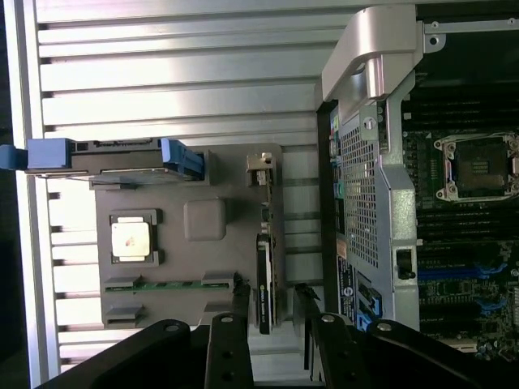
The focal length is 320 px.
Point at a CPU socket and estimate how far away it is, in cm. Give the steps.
Position in the image: (480, 161)
Endpoints: (476, 133), (479, 201)
Apparent span = √((479 − 476)² + (201 − 133)²) = 68 px
Physical span ≈ 7.5 cm
Depth = focal length × physical span / apparent span = 320 × 7.5 / 68 = 35.3 cm
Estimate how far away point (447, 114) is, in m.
0.352
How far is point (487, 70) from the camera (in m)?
0.306
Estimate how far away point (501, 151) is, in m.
0.352
